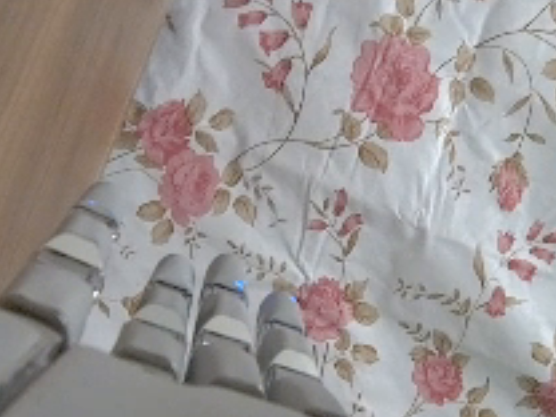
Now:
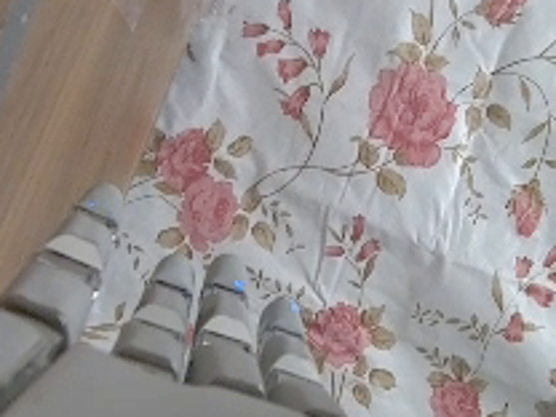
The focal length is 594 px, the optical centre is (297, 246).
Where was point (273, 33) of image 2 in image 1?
[255, 4]
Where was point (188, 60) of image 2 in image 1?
[168, 30]
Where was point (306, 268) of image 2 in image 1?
[288, 242]
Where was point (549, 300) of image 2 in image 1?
[531, 274]
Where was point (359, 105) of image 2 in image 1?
[342, 78]
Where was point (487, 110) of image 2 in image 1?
[471, 84]
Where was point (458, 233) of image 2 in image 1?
[440, 208]
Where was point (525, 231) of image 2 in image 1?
[507, 205]
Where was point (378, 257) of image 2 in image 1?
[361, 232]
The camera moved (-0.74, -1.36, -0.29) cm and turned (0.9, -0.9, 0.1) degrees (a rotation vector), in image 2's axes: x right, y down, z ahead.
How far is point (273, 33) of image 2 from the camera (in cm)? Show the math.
Same point in image 1: (255, 4)
Lens distortion: small, but non-square pixels can throw off triangulation
Depth ≈ 52.4 cm
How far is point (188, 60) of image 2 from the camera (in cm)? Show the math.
Same point in image 1: (168, 30)
Lens distortion: small, but non-square pixels can throw off triangulation
Depth ≈ 52.3 cm
